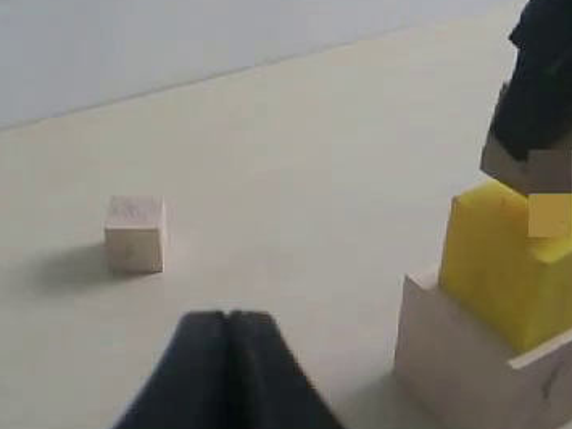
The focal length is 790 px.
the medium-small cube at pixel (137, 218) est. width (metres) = 0.043
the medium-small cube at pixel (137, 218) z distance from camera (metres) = 0.560
